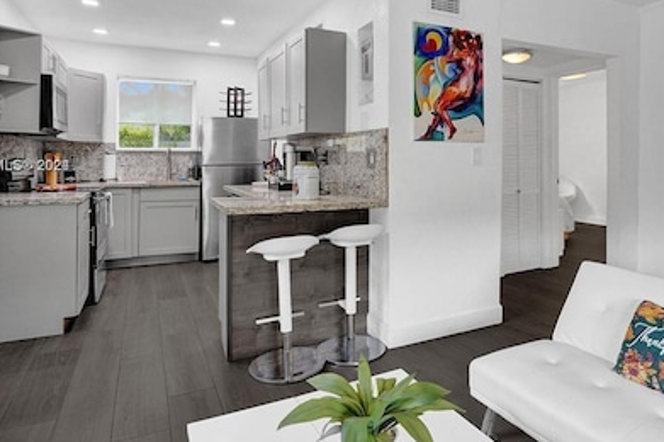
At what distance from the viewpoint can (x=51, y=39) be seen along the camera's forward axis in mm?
5855

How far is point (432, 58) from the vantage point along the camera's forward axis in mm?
3114

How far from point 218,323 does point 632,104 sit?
4049 mm

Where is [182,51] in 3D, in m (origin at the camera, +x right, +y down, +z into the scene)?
(-1.94, -2.26, 6.36)

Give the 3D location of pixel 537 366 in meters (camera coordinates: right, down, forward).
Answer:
(0.82, 0.57, 1.87)

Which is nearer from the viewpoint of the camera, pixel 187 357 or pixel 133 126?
pixel 187 357

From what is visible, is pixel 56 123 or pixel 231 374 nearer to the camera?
pixel 231 374

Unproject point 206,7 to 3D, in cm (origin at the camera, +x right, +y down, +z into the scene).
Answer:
(-117, -203, 447)

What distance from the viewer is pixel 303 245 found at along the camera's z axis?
2.76 m

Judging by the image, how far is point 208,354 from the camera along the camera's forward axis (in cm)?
326

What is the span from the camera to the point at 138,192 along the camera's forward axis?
19.1 feet

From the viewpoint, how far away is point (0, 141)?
4.22 meters

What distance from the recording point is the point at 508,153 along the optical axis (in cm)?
493

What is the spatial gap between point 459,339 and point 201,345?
174cm

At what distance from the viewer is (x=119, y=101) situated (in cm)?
626

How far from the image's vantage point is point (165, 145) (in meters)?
6.50

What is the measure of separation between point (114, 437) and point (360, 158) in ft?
7.07

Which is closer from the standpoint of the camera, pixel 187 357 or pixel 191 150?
pixel 187 357

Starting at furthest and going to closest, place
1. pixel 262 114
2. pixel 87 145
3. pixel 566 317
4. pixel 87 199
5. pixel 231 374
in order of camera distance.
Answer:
pixel 87 145 > pixel 262 114 > pixel 87 199 > pixel 231 374 > pixel 566 317

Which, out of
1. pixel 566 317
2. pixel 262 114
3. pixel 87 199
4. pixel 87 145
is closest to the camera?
pixel 566 317

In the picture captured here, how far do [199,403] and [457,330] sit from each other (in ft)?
5.77

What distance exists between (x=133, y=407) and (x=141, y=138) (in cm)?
450

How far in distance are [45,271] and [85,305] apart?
0.80 m
